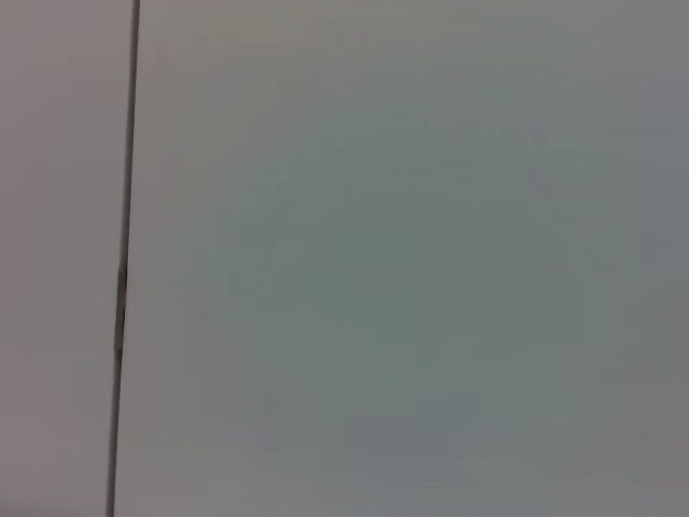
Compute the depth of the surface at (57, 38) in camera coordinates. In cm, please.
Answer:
34.6 centimetres.
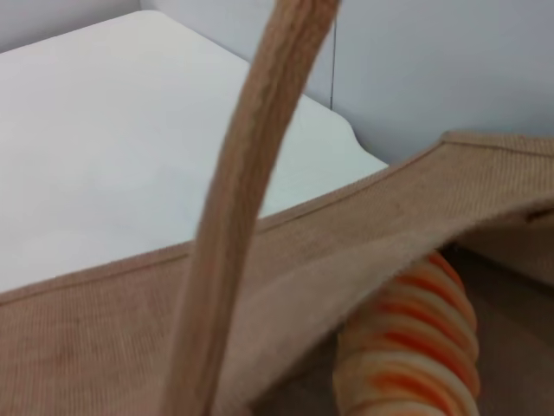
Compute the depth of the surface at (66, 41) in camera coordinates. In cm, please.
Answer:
68.8 centimetres.
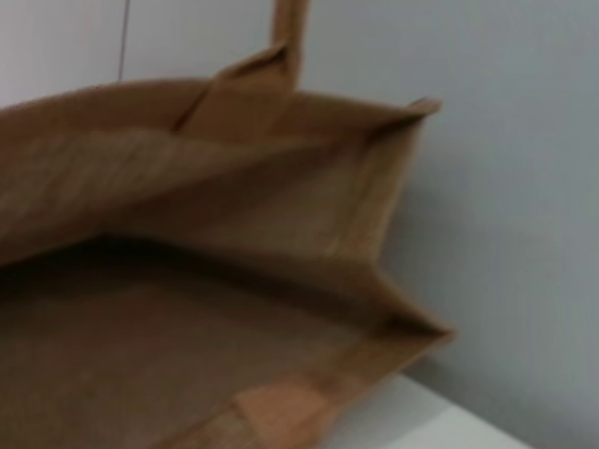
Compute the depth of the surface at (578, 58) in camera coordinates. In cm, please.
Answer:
35.1 centimetres.
